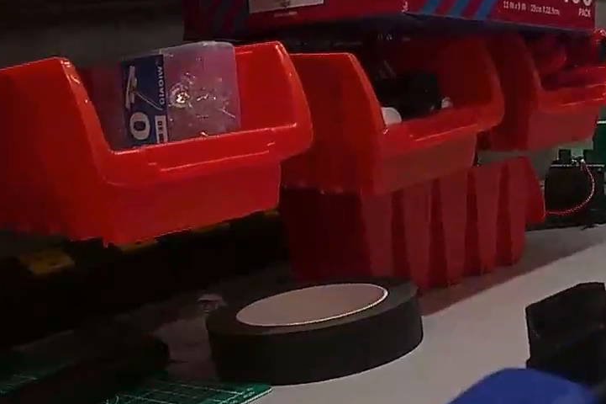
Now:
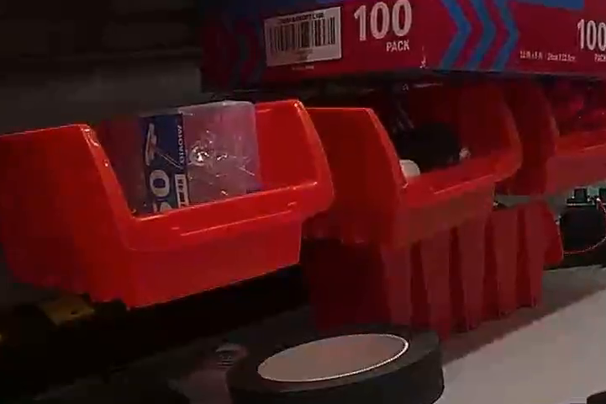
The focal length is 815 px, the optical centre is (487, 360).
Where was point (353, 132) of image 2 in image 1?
[334, 77]
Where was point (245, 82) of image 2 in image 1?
[227, 31]
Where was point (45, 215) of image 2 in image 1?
[24, 153]
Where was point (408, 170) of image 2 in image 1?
[390, 116]
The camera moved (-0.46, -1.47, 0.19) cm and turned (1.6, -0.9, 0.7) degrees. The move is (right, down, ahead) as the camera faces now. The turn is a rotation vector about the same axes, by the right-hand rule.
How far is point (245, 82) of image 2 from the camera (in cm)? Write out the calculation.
Match in image 1: (227, 31)
Lens distortion: too large to triangulate
Estimated depth ≈ 44.7 cm
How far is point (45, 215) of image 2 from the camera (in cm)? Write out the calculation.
Match in image 1: (24, 153)
Lens distortion: too large to triangulate
Estimated depth ≈ 33.1 cm
